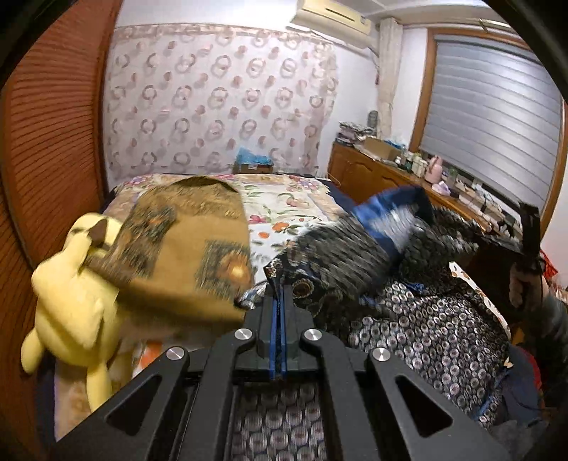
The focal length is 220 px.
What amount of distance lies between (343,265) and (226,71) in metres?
2.142

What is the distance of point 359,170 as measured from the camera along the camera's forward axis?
6.478ft

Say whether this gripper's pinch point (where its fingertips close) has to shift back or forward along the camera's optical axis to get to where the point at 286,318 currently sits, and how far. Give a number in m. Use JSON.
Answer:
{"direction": "back", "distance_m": 0.041}

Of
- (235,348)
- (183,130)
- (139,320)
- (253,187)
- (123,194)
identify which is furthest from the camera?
(183,130)

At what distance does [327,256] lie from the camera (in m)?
0.148

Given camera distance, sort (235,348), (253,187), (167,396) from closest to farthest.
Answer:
(167,396) → (235,348) → (253,187)

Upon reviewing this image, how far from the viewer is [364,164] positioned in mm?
1880

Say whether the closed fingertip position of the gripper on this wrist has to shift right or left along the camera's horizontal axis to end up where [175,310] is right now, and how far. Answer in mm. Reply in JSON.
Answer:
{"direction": "left", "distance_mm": 106}

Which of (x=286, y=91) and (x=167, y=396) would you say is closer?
(x=167, y=396)

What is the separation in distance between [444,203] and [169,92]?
2.383m

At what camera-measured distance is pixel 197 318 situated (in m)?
0.206

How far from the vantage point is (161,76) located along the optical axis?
1.336 meters

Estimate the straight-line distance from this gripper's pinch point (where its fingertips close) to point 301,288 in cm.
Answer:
1.5

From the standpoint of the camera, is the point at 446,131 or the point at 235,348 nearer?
the point at 235,348

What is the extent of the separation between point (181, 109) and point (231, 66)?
24.45 inches

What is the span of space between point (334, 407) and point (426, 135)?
2.359m

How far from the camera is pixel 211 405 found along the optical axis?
0.044 meters

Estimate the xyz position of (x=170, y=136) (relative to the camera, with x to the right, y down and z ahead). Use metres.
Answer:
(-1.005, -0.950, 1.704)

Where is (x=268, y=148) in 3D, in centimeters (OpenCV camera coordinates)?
(-10.5, -91.9, 210.2)

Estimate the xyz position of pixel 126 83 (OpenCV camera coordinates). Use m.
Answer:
(-1.365, -1.401, 1.224)

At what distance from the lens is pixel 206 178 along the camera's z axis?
1.303 ft

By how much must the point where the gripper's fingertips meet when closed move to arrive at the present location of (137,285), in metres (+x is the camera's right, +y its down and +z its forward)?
(-0.142, 0.013, 0.055)

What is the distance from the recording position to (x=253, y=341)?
7.5cm

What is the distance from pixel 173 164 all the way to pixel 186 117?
0.472 metres

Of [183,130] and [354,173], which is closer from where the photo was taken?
[183,130]

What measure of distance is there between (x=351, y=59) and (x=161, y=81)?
6.533 ft

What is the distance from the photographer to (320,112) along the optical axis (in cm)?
201.4
